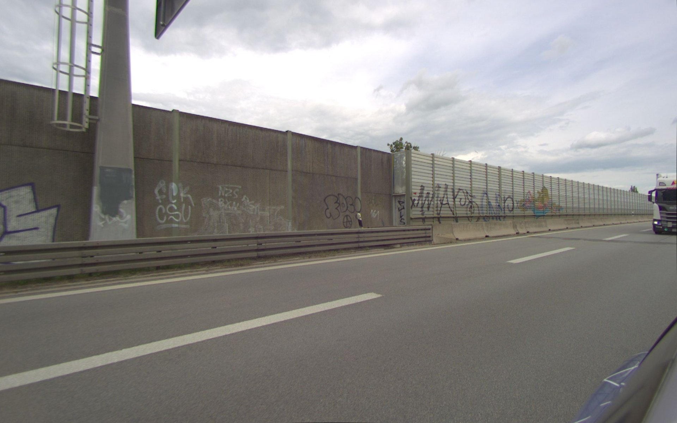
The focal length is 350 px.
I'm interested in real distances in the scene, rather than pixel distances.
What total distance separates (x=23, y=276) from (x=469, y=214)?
748 inches

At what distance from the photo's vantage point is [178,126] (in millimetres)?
10256

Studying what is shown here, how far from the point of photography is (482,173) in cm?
2136

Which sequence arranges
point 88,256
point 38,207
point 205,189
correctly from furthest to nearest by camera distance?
point 205,189 > point 38,207 > point 88,256

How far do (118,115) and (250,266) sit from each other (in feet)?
15.9

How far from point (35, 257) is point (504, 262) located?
11022 millimetres

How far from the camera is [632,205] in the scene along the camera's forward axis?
51618 mm

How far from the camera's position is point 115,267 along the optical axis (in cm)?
748

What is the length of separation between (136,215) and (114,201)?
0.58m

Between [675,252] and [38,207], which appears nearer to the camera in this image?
[38,207]

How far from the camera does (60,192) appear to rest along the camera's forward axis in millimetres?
8350

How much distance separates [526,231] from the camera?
2165cm

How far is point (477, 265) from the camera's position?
30.6 feet

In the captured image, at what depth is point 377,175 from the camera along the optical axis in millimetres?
16528

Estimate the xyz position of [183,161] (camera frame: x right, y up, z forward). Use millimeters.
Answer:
(-4440, 1291, 10307)

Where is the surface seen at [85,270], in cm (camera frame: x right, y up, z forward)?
(-508, -124, 715)

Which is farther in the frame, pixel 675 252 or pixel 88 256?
pixel 675 252

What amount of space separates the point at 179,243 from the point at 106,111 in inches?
139

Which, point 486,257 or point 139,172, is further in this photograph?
point 486,257

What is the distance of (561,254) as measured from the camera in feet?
38.3

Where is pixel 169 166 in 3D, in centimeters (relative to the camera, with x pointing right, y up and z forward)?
(-471, 112, 1001)

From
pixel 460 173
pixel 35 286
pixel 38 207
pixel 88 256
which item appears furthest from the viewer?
pixel 460 173

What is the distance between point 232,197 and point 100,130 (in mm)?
3995
